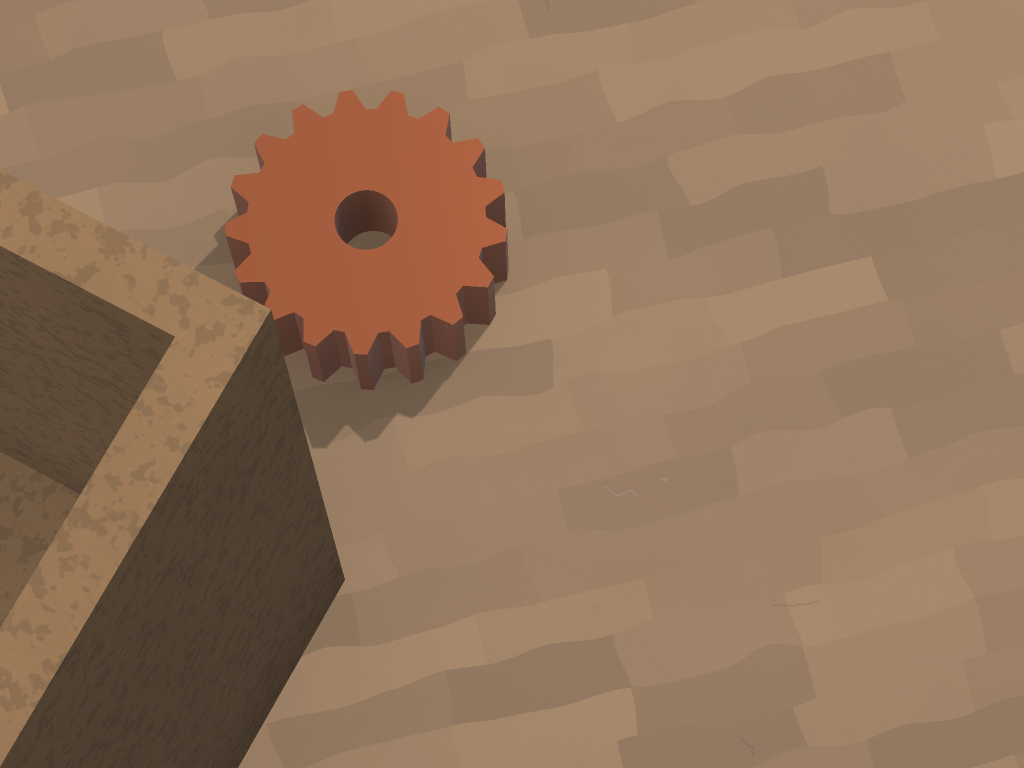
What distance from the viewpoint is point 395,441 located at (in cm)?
61.2

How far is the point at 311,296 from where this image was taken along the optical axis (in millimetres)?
596

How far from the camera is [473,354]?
24.29 inches

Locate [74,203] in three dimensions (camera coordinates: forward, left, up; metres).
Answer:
(0.628, 0.092, 0.038)

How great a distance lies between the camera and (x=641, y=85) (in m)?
0.63

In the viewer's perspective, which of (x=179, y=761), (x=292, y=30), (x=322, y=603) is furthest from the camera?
(x=292, y=30)

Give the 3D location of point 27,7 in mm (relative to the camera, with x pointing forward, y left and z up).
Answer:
(641, 104, 81)

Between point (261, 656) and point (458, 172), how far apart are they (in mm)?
109

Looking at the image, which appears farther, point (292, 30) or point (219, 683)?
point (292, 30)

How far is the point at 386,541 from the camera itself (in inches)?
23.83

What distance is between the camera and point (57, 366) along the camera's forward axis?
1.648 ft

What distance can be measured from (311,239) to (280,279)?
0.01 m

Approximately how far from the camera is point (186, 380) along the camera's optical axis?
17.23 inches

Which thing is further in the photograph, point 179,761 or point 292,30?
point 292,30

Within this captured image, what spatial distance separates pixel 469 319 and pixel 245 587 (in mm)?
116

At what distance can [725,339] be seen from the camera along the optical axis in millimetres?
617

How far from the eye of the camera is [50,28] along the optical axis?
0.64 m

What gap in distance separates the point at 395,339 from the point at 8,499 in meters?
0.09

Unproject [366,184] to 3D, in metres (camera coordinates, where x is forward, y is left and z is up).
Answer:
(0.603, 0.029, 0.040)

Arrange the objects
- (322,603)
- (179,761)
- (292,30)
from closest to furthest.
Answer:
(179,761), (322,603), (292,30)

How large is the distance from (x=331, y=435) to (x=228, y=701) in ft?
0.26
